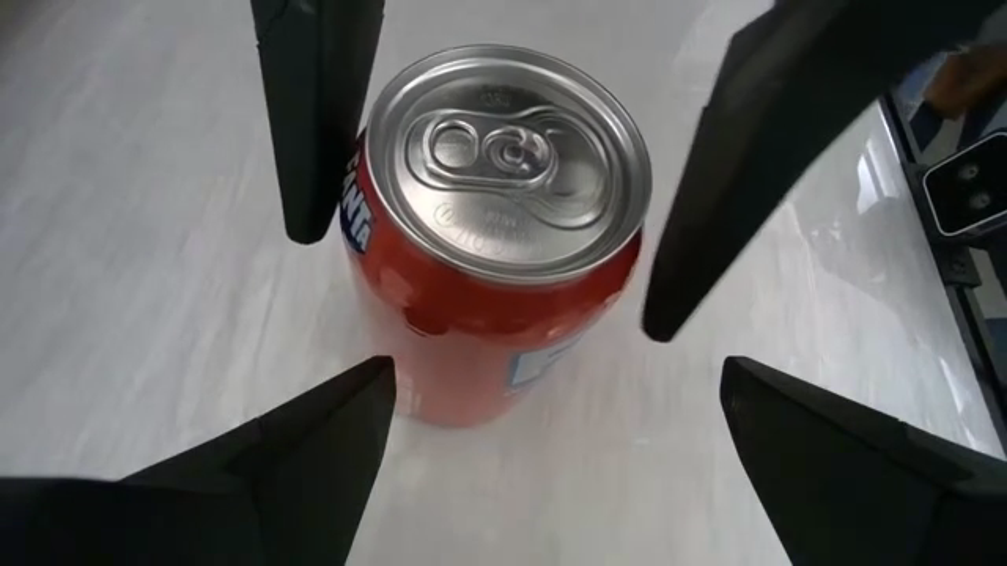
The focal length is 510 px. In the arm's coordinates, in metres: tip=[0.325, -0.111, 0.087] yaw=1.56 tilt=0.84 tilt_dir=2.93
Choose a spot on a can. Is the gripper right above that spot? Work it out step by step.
Can: pixel (494, 202)
Going straight down, the gripper lands at: (555, 377)
Offset right in the picture ≈ -0.020 m
Offset up in the picture ≈ 0.020 m
Picture right, in the arm's axes = (cos(yaw), sin(yaw)) = (cos(1.56), sin(1.56)) = (0.011, 1.000)
Picture up, in the arm's axes = (-sin(yaw), cos(yaw)) = (-1.000, 0.011)
Move = offset right × picture right + offset up × picture up = -0.020 × (0.011, 1.000) + 0.020 × (-1.000, 0.011) = (-0.020, -0.020) m
Target = tip + move = (0.325, -0.111) + (-0.020, -0.020) = (0.305, -0.131) m
Distance to move = √((-0.020)² + (-0.020)²) = 0.028 m
Lined up (within 0.02 m)? 0.028 ≥ 0.02, so no
